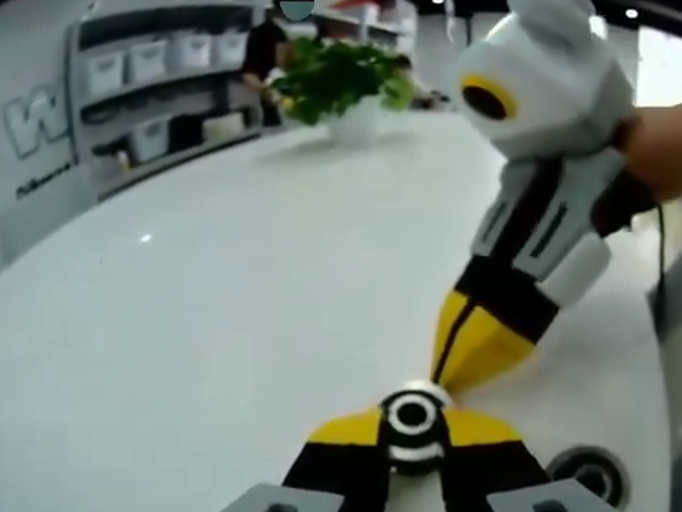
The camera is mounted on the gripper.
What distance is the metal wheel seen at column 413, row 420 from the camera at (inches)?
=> 4.6 inches
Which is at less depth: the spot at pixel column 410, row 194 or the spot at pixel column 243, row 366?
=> the spot at pixel column 243, row 366
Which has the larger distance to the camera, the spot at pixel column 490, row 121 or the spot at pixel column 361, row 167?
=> the spot at pixel column 361, row 167
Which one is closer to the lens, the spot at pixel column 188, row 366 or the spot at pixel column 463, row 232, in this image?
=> the spot at pixel column 188, row 366
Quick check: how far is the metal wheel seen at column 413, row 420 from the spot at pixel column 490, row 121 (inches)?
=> 5.4 inches
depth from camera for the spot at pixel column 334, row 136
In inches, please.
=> 31.7 inches
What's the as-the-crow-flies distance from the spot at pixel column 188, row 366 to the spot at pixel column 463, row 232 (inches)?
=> 10.6 inches
